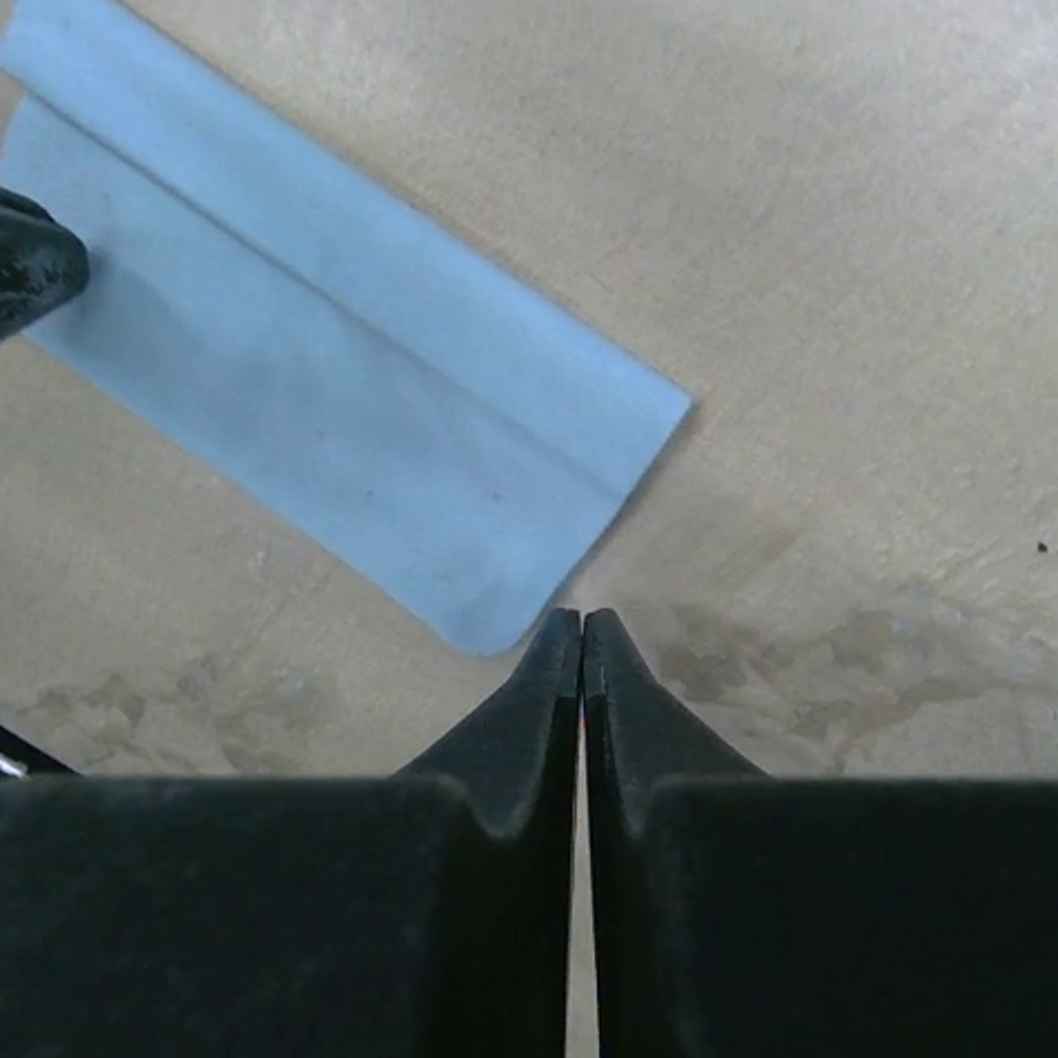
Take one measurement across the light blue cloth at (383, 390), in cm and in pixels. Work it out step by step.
True size ≈ 13.7 cm
Edges: (9, 133), (596, 537)
Size in the image = √((596 − 9)² + (537 − 133)²) = 713 px
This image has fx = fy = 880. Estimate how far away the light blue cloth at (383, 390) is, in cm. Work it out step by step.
Distance from the camera = focal length × true size / size in the image = 880 × 13.7 / 713 = 16.9 cm
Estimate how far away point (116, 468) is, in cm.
18.2
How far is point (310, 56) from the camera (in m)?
0.151
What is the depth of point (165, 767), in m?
0.199
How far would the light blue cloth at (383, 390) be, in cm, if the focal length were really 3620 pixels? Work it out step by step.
Distance from the camera = focal length × true size / size in the image = 3620 × 13.7 / 713 = 69.6 cm
